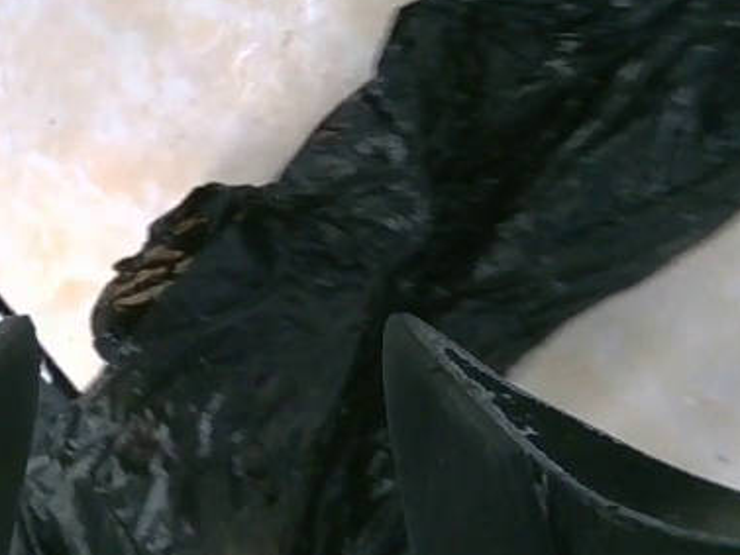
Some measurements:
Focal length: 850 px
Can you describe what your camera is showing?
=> A crumpled, shiny black plastic bag or sheet stretches across a pale surface, with dark gripper fingers in the foreground and some brown showing at the plastic's left edge.
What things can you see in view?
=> crumpled black plastic, gripper fingers, pale surface
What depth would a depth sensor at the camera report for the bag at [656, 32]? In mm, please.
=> roughly 220 mm
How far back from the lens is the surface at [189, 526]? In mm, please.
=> roughly 197 mm
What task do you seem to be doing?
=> apparently reaching for the black plastic
